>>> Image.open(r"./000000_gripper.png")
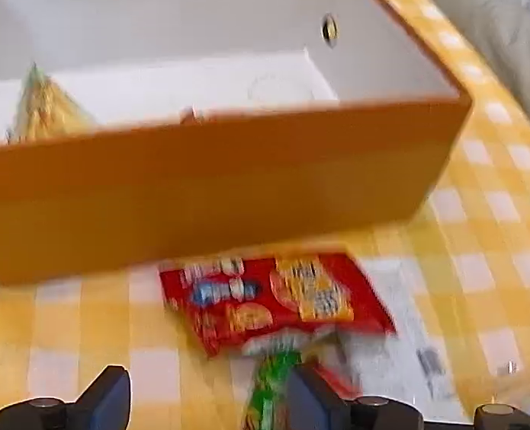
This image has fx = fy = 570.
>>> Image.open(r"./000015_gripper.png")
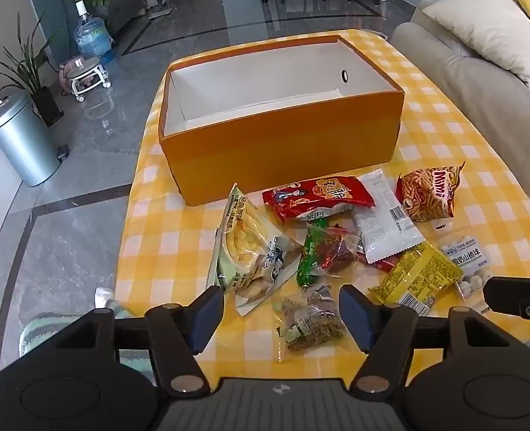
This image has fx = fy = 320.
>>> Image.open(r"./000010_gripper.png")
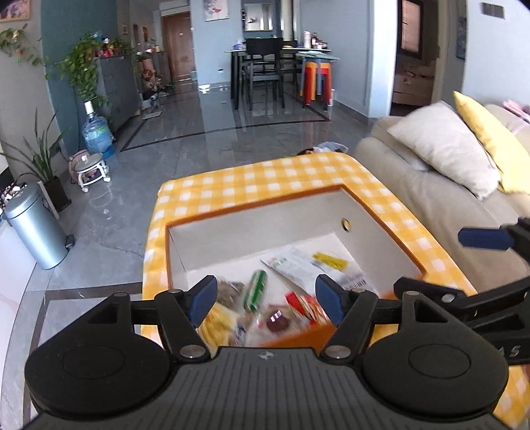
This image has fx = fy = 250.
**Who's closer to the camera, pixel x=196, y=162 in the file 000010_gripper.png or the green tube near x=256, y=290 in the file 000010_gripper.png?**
green tube near x=256, y=290 in the file 000010_gripper.png

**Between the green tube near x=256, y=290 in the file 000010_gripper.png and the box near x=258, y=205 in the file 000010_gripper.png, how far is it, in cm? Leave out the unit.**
12.4

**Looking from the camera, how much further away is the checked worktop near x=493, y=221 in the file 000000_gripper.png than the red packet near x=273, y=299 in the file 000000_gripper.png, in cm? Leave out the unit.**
11.9

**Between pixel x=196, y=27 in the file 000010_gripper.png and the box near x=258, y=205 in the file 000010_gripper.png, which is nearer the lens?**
box near x=258, y=205 in the file 000010_gripper.png

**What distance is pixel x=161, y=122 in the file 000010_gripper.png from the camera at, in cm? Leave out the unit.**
259.7

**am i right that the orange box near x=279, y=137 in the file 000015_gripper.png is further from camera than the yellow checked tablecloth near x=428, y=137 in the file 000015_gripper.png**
no

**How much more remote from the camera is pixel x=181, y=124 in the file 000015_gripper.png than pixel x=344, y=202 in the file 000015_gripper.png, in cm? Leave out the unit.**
16.0

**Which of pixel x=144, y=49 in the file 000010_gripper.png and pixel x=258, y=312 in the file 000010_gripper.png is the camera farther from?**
pixel x=144, y=49 in the file 000010_gripper.png

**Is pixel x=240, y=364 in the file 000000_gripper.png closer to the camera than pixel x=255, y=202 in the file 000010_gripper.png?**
yes

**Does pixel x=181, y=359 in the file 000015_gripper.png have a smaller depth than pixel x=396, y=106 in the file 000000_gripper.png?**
yes

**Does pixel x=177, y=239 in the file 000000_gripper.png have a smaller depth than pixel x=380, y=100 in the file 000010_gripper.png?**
yes

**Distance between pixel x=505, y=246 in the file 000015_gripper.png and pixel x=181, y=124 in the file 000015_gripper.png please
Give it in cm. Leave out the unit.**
50.7

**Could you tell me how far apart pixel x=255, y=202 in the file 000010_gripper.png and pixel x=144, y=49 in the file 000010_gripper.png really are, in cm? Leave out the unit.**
538.9

